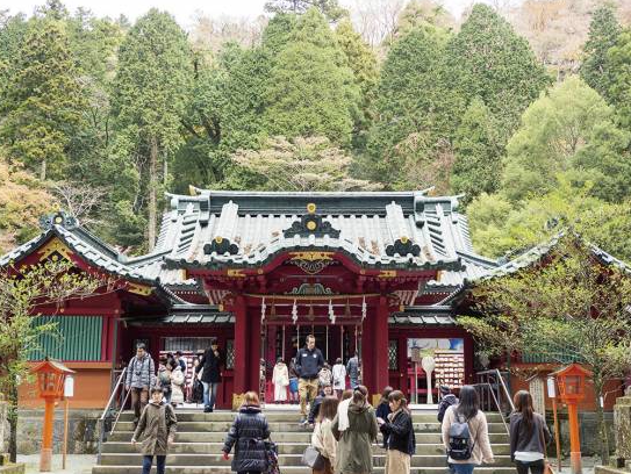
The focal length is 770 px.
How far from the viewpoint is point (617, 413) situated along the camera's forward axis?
12390mm

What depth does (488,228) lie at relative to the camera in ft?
110

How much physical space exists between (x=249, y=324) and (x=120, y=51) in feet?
101

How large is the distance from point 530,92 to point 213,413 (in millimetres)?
33901

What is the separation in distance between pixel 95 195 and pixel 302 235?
90.9 feet

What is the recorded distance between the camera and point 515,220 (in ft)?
104

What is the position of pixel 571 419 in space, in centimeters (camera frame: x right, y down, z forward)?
(500, 358, 1502)

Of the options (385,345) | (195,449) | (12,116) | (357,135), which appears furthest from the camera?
(357,135)

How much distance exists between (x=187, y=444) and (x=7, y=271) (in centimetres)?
658

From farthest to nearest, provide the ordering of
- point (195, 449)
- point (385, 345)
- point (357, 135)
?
point (357, 135) → point (385, 345) → point (195, 449)

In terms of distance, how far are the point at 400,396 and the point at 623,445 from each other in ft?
16.8

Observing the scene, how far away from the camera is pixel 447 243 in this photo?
2206cm

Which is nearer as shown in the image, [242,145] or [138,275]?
[138,275]

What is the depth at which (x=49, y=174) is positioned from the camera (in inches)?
1640

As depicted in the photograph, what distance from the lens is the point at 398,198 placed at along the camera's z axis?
2288 cm

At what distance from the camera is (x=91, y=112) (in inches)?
1835

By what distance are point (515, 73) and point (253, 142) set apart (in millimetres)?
16034

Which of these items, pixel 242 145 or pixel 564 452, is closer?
pixel 564 452

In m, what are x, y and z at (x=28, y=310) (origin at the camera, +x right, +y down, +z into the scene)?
(-7.02, 1.80, 18.86)

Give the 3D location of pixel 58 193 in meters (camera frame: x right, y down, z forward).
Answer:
(-13.54, -2.30, 40.67)

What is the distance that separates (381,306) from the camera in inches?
717

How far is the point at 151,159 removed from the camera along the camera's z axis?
43.4 metres

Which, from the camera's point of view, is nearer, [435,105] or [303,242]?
[303,242]
